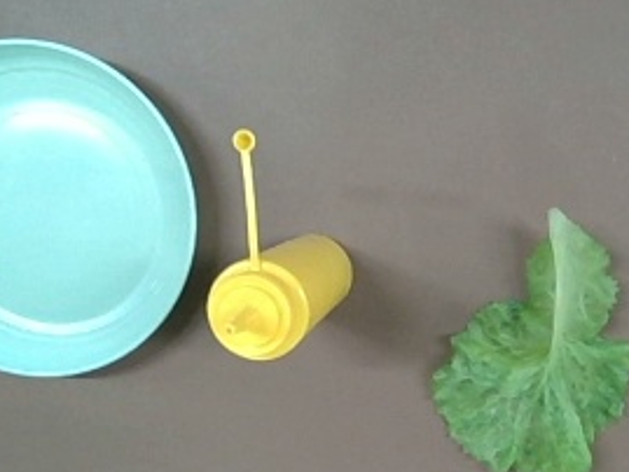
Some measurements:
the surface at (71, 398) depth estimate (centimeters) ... 61
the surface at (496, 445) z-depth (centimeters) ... 55
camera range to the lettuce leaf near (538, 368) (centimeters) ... 52
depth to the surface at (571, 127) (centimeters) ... 53
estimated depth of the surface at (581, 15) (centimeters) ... 52
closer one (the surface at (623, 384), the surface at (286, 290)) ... surface at (286, 290)
